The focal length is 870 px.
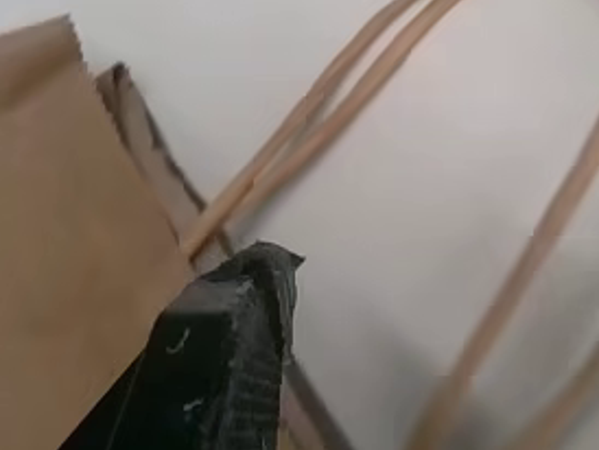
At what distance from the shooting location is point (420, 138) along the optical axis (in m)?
0.17

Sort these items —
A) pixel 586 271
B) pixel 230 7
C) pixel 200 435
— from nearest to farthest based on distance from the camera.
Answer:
pixel 200 435 < pixel 586 271 < pixel 230 7

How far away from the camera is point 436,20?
171mm

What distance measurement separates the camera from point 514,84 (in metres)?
0.16

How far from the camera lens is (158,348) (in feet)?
0.26

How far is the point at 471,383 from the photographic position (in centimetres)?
14.7

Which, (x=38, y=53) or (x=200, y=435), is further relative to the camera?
(x=38, y=53)

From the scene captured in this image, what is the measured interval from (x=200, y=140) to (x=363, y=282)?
0.05 metres

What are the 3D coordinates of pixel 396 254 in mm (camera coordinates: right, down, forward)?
(18, 6, 162)

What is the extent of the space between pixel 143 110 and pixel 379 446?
0.09 m

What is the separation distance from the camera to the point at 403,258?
0.16 metres

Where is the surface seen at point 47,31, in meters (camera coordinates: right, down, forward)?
(-0.049, -0.038, 0.174)

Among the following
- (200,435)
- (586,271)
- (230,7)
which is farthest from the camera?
(230,7)

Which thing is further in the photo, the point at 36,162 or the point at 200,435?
the point at 36,162

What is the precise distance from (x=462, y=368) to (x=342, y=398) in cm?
2.4

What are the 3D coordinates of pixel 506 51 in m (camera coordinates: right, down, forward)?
(0.039, -0.033, 0.162)

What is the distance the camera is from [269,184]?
7.09 inches

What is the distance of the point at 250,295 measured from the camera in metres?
0.09

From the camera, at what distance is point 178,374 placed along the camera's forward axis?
76mm

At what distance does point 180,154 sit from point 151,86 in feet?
0.07

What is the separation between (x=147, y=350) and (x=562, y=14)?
0.11 m

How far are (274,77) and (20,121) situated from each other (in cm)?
5.1
